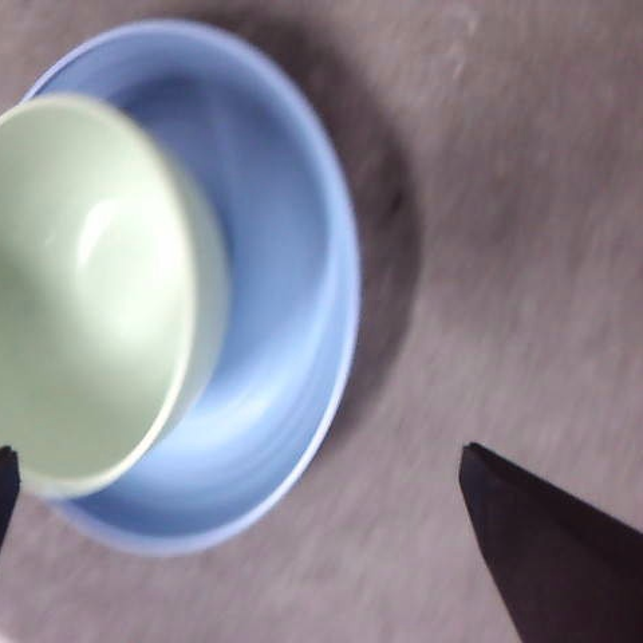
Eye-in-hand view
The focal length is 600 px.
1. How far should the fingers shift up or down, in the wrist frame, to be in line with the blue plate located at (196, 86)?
Up 7.2 centimeters.
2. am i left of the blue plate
No.
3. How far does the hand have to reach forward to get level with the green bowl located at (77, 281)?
16.1 centimeters.
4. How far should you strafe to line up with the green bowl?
Left 7.5 centimeters.
